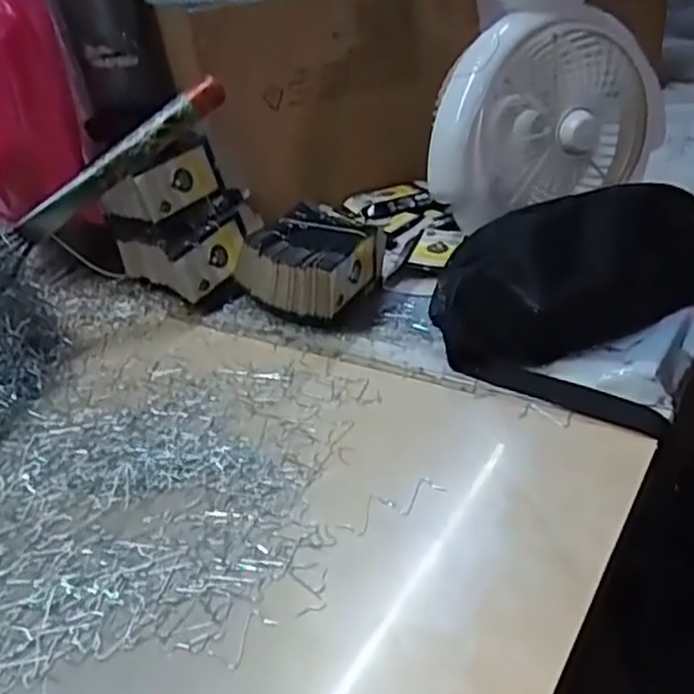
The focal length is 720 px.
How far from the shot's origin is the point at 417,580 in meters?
0.402

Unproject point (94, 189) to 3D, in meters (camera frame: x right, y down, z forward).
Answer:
(-0.218, -0.136, 0.614)

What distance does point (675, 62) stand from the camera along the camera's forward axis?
1.333m

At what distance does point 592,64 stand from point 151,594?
0.621 meters

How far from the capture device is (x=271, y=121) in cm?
83.4

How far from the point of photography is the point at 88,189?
2.003 ft

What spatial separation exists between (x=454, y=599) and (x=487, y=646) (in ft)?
0.110

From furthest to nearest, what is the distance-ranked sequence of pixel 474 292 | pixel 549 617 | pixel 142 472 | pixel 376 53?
pixel 376 53 → pixel 474 292 → pixel 142 472 → pixel 549 617

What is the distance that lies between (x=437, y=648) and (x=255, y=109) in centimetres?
63.7

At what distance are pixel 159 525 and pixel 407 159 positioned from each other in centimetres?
61.7

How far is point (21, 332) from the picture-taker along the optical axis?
61.2 centimetres

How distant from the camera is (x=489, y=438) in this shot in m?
0.493

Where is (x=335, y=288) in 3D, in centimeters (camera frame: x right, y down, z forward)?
(-1.0, -5.0, 61.2)

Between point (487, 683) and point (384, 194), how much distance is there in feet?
2.018

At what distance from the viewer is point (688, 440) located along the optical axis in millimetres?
748

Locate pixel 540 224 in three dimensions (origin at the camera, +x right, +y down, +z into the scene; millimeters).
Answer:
(153, -97, 568)

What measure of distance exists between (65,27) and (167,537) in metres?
0.523

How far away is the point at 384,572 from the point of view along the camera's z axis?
408 millimetres

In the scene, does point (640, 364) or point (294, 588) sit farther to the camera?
point (640, 364)

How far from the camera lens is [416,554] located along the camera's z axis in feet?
1.369

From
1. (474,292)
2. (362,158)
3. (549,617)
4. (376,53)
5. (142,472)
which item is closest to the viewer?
(549,617)

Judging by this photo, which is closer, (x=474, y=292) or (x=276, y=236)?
(x=474, y=292)
